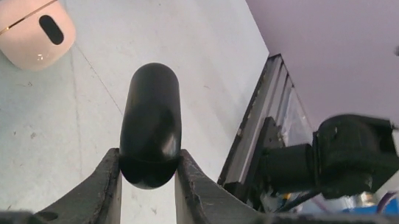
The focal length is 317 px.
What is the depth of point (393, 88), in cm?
60.3
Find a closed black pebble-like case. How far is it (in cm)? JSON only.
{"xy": [150, 120], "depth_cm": 12.5}
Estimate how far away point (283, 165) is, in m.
0.399
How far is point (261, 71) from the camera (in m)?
0.551
